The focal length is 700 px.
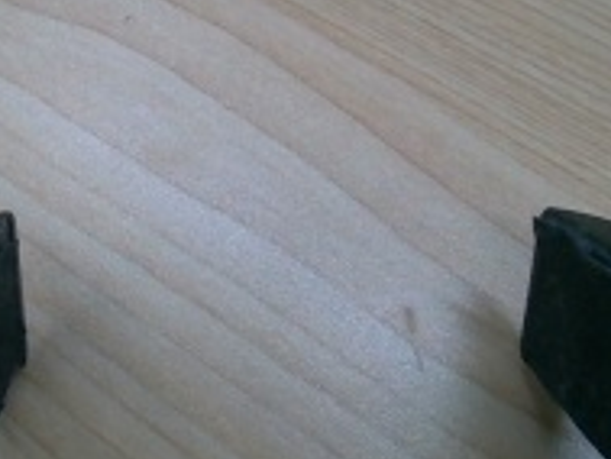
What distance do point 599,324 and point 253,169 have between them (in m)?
0.059

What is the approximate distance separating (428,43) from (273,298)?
2.41 inches

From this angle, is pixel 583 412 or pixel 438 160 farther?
pixel 438 160

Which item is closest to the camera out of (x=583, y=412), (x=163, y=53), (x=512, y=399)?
(x=583, y=412)

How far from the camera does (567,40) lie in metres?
0.142

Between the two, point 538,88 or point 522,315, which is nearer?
point 522,315

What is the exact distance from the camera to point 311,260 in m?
0.113

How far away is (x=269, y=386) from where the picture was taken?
0.336 feet

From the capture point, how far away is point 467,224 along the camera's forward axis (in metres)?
0.120

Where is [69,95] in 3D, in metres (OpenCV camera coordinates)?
(-0.043, -0.024, 0.122)

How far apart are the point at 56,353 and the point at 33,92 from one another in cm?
5.0

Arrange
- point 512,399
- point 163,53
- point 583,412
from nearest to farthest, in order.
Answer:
1. point 583,412
2. point 512,399
3. point 163,53

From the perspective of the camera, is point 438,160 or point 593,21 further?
point 593,21

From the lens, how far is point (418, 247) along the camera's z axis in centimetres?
11.6

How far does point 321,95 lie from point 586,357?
0.213 feet

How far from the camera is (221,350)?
10.4cm

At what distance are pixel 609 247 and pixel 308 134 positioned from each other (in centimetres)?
5.6

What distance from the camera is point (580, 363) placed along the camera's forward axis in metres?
0.087

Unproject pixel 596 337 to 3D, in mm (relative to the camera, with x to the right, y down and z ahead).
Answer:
(32, 12, 83)

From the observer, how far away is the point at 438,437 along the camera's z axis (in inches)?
4.03

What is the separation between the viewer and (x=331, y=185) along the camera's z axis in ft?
0.393

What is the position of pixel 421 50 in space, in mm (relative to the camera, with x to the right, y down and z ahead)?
(22, -34, 136)

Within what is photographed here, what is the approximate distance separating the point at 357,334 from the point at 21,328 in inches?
1.96
